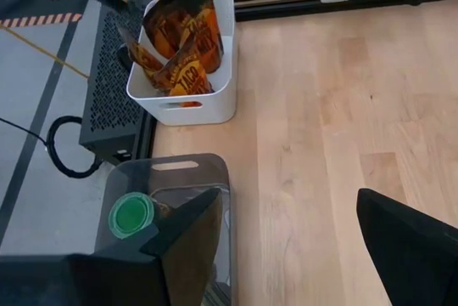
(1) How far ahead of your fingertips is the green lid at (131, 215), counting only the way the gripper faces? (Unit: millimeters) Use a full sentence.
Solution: Counting only the direction the gripper points, the green lid at (131, 215) is ahead of the jaw tips by 124 millimeters.
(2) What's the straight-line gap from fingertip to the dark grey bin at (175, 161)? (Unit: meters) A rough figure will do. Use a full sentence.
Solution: Measured from the fingertips, the dark grey bin at (175, 161) is 0.24 meters away.
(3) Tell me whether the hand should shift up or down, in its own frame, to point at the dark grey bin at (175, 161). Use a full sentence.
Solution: In the gripper's own frame, pointing straight at the dark grey bin at (175, 161) requires the gripper to move down.
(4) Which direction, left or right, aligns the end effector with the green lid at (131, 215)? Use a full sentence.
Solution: The lateral correction needed for the green lid at (131, 215) is to the left.
